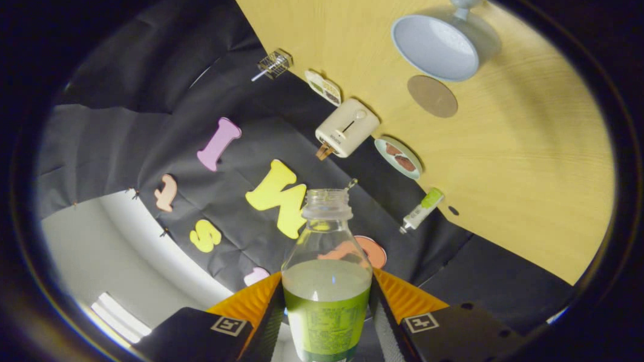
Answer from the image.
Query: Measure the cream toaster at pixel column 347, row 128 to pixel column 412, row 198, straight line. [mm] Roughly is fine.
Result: 553 mm
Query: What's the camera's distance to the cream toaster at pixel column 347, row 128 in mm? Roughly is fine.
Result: 526 mm
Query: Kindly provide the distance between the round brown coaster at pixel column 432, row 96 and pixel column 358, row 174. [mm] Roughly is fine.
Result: 599 mm
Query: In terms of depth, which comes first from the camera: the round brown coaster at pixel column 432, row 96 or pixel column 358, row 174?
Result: the round brown coaster at pixel column 432, row 96
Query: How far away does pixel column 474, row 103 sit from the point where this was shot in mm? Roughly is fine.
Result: 203 mm
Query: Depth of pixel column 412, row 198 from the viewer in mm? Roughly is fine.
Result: 855 mm
